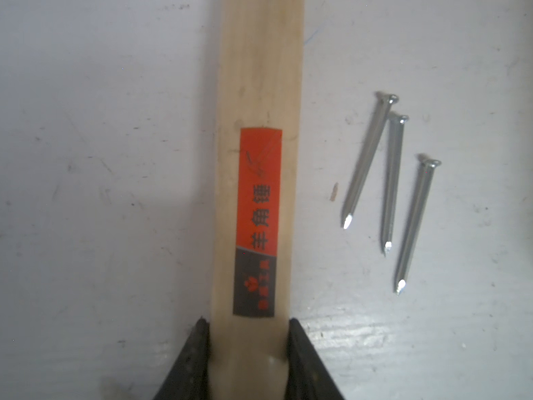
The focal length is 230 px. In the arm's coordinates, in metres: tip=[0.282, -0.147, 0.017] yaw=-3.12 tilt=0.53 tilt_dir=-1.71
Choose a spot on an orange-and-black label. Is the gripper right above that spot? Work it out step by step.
Orange-and-black label: pixel (257, 218)
Going straight down, the gripper lands at: (246, 329)
Offset right in the picture ≈ 0.003 m
Offset up in the picture ≈ 0.043 m
Picture right, in the arm's axes = (cos(yaw), sin(yaw)) = (cos(-3.12), sin(-3.12)) = (-1.000, -0.022)
Picture up, in the arm's axes = (-sin(yaw), cos(yaw)) = (0.022, -1.000)
Move = offset right × picture right + offset up × picture up = 0.003 × (-1.000, -0.022) + 0.043 × (0.022, -1.000) = (-0.002, -0.043) m
Target = tip + move = (0.282, -0.147) + (-0.002, -0.043) = (0.280, -0.190) m
Distance to move = √((-0.002)² + (-0.043)²) = 0.043 m
Lined up (within 0.02 m)? 0.043 ≥ 0.02, so no
